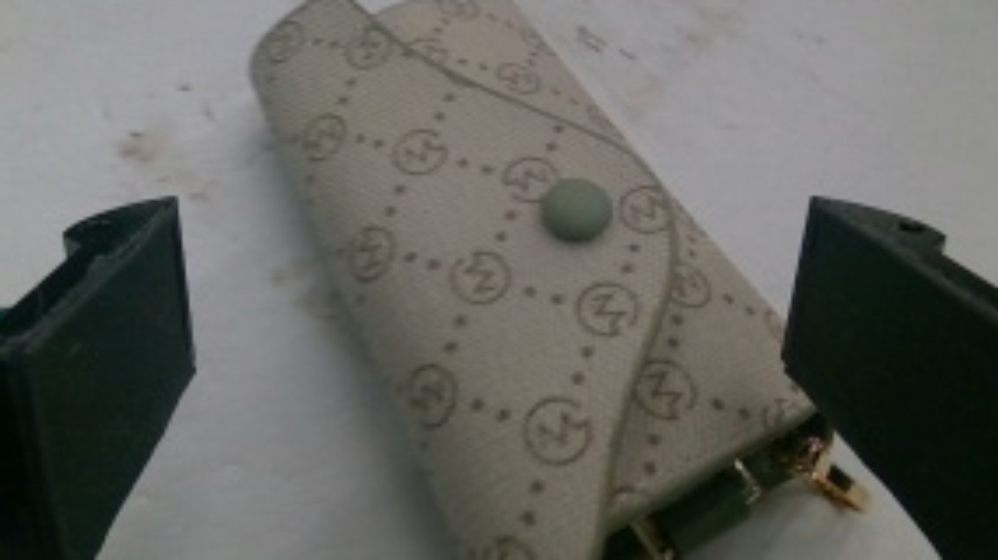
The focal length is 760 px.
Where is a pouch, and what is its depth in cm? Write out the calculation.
Position in the image: (520, 320)
Opposite edges: (357, 329), (667, 190)
Apparent size = √((667 − 357)² + (329 − 190)²) = 340 px
Real size ≈ 5.2 cm
Distance from the camera = focal length × real size / apparent size = 760 × 5.2 / 340 = 11.6 cm
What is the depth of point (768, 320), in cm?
11.7
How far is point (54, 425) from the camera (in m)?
0.067
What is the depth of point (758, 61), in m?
0.187
